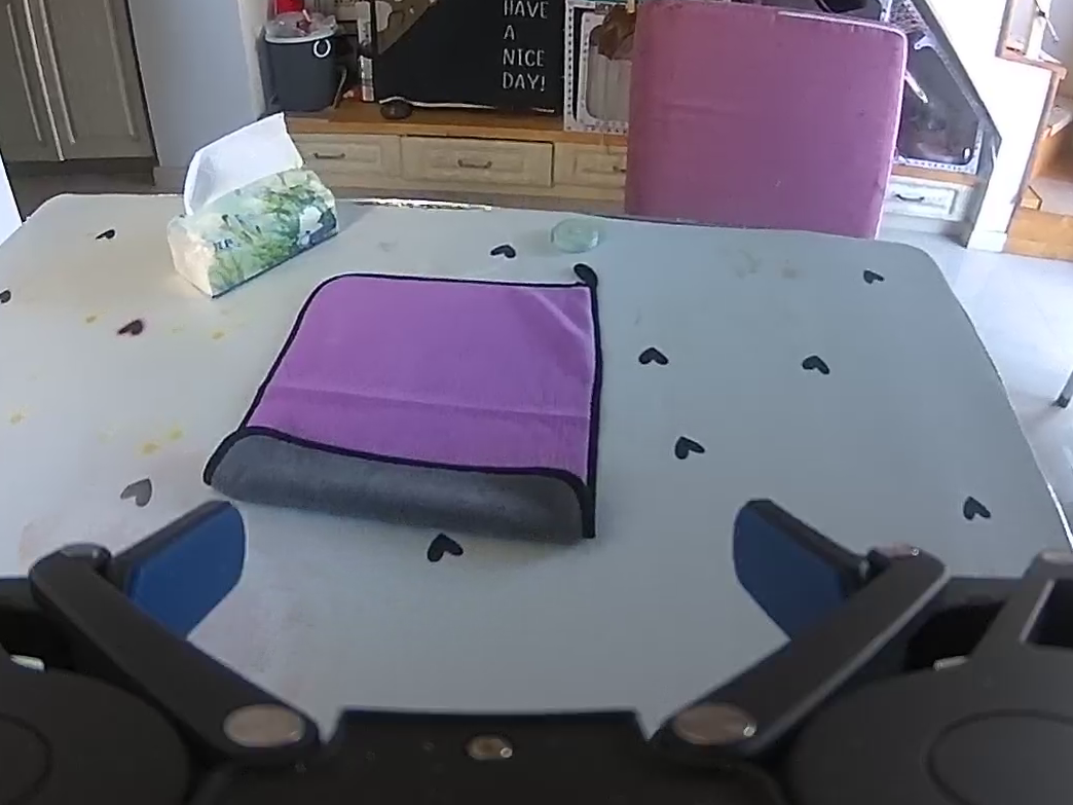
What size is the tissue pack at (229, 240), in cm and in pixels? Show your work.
Actual size ≈ 18.9 cm
Edge pixels: (175, 267), (329, 191)
Size in the image = √((329 - 175)² + (267 - 191)²) = 172 px
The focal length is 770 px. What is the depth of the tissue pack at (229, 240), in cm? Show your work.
Depth = focal length × actual size / size in the image = 770 × 18.9 / 172 = 84.6 cm
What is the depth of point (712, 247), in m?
0.838
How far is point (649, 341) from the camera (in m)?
0.710
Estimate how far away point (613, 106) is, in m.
2.202
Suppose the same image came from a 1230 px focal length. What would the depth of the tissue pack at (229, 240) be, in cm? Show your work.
Depth = focal length × actual size / size in the image = 1230 × 18.9 / 172 = 135.2 cm
